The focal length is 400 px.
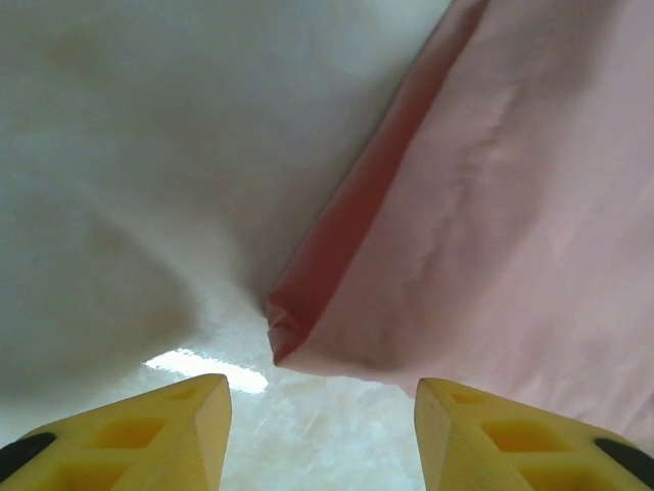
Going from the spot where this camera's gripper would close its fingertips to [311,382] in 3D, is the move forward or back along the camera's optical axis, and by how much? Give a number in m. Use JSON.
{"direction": "forward", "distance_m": 0.036}

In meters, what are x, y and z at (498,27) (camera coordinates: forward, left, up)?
(0.116, -0.052, 0.065)

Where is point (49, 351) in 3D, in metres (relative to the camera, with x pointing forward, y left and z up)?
(0.088, 0.060, -0.023)

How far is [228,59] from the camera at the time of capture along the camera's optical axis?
0.087 metres

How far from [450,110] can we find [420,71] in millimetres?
14

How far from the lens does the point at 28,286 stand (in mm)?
82

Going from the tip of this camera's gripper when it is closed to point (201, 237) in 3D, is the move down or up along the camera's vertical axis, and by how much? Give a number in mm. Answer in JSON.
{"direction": "up", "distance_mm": 37}

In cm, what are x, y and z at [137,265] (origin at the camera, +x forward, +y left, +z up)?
(9.1, 4.2, -0.4)

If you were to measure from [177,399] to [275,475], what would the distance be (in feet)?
0.247

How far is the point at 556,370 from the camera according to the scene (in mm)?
188

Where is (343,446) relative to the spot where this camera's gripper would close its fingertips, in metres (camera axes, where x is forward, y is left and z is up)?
(0.055, -0.008, -0.039)

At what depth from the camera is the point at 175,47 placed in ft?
0.266

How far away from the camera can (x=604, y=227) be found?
0.582 feet

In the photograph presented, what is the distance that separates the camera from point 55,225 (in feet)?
0.265

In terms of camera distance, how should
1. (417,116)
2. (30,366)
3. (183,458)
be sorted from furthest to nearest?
(417,116) → (30,366) → (183,458)

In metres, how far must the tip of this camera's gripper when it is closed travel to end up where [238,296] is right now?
0.034

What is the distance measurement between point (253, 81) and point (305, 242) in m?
0.043

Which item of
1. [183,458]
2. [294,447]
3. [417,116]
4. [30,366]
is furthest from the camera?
[294,447]

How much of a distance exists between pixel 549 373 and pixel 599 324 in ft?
0.130

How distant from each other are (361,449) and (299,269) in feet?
0.287

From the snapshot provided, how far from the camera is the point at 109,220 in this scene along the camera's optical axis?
0.086 meters

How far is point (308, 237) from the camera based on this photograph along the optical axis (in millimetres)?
111

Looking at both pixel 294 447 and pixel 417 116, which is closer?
pixel 417 116

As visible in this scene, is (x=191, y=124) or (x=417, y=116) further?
(x=417, y=116)

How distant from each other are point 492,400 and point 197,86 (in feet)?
0.289

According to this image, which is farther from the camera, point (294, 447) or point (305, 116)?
point (294, 447)

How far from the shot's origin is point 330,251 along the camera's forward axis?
109mm
